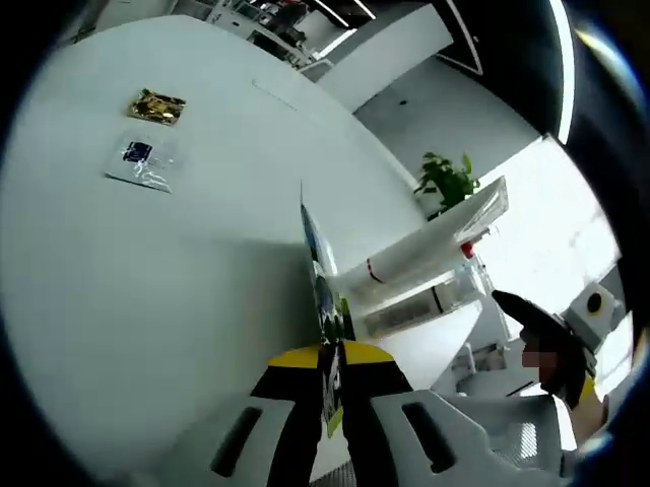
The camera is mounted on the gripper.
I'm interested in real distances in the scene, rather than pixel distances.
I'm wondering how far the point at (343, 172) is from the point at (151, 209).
Approximately 34.8 cm
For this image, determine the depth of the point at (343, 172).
Approximately 40.2 cm
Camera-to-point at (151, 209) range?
Approximately 10.9 cm
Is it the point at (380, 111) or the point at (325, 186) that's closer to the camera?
The point at (325, 186)
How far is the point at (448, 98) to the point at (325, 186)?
Approximately 328.5 cm
